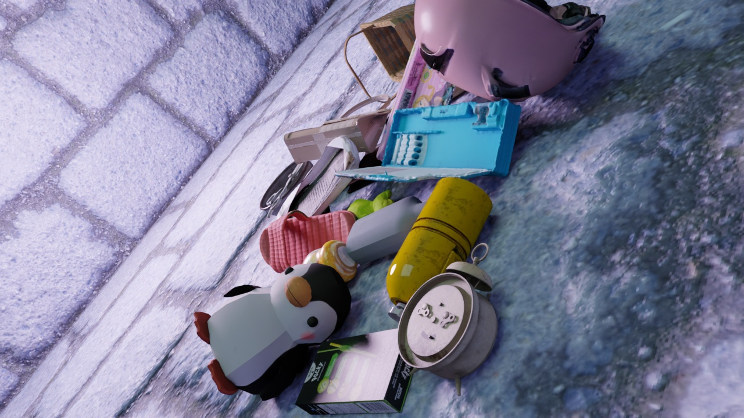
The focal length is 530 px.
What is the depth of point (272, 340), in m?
0.62
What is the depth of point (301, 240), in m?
0.82
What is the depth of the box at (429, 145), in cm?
71.4
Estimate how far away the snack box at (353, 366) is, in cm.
57.5
